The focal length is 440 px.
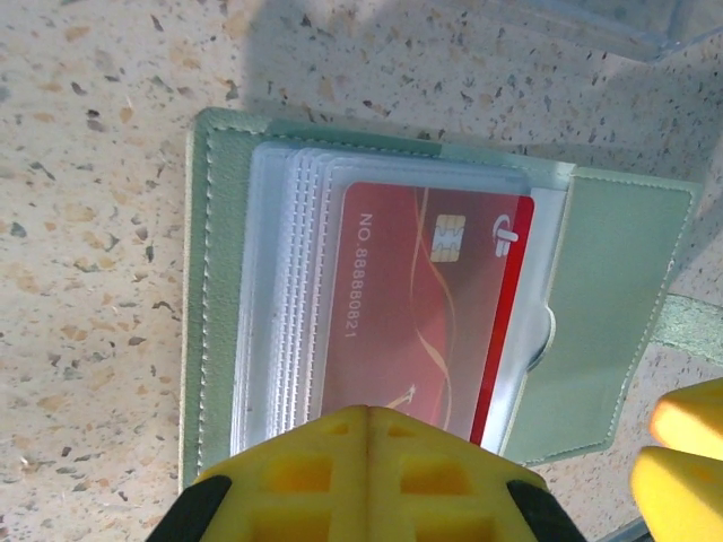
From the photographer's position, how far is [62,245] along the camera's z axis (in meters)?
0.078

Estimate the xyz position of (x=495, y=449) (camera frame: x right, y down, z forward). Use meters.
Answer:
(0.045, 0.060, 0.145)

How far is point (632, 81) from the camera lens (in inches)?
5.30

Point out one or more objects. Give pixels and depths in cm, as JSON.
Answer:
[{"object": "speckled desk", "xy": [92, 169], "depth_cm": 7.7}, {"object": "card holder", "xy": [217, 306], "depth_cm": 9.2}]

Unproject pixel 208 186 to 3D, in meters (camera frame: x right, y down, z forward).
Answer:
(-0.030, -0.016, 0.085)

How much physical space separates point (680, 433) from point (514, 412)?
4.6 centimetres

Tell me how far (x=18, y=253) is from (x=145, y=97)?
3.5 centimetres

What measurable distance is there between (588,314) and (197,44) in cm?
13.9

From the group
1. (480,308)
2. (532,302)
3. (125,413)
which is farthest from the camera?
(532,302)

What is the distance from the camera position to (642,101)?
0.458ft

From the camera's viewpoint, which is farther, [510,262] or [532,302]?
[532,302]

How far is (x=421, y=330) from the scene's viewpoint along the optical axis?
0.106 m

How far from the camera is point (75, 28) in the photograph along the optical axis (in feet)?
0.230

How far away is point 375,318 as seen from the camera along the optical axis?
0.099 meters

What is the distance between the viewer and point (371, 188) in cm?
9.0

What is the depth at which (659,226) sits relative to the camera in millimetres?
153

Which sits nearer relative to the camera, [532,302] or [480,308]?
[480,308]

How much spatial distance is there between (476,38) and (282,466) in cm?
10.2
